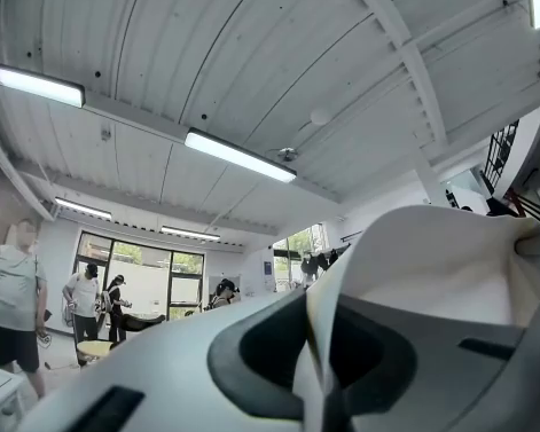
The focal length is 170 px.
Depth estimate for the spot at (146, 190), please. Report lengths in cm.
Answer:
260.6 centimeters.
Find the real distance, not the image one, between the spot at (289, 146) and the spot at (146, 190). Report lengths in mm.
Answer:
2402 millimeters.
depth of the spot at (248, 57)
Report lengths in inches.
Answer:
41.1 inches.
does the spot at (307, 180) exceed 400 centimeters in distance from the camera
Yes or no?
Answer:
No.
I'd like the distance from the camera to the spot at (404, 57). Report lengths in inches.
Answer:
31.2 inches.
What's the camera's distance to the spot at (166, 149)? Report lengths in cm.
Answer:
187.9 centimeters.
